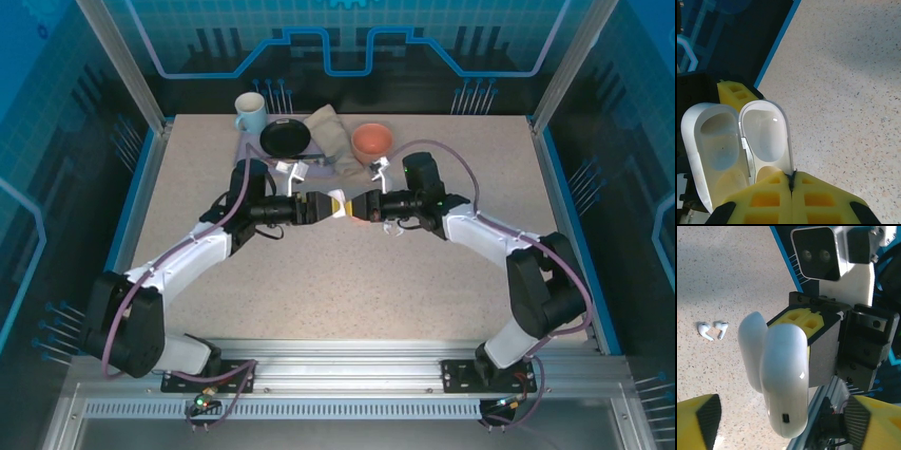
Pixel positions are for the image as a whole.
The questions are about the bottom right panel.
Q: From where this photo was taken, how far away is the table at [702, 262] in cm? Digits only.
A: 33.8
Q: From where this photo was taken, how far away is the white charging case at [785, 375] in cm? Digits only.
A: 7.3
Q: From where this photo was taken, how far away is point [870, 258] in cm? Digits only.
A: 13.3
